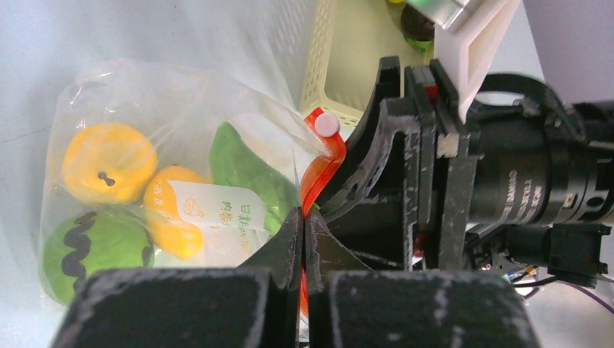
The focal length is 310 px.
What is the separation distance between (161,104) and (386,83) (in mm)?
258

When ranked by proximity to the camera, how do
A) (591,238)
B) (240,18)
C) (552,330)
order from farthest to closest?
(552,330) → (591,238) → (240,18)

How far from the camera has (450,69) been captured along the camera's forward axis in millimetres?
125

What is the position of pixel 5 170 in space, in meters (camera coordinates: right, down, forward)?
(-0.269, -0.004, 0.273)

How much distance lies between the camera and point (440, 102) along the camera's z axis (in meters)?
0.128

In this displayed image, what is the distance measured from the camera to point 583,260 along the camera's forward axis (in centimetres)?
39.9

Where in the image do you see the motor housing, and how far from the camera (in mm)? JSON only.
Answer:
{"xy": [515, 196], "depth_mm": 134}

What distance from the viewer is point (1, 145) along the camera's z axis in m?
0.273

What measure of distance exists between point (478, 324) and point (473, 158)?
9.8cm

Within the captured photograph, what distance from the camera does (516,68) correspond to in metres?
0.573

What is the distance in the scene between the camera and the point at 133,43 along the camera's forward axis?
32.0 centimetres

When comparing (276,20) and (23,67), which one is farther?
(276,20)

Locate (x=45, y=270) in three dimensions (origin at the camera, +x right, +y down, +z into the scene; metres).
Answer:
(-0.195, 0.071, 0.228)

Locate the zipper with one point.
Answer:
(322,170)

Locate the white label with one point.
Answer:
[217, 215]

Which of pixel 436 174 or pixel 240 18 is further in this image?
pixel 240 18

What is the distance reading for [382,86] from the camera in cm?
16.3

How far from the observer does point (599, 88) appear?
59.8cm

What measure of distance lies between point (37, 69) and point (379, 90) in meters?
0.319

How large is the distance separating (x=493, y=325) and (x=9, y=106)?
38.6cm
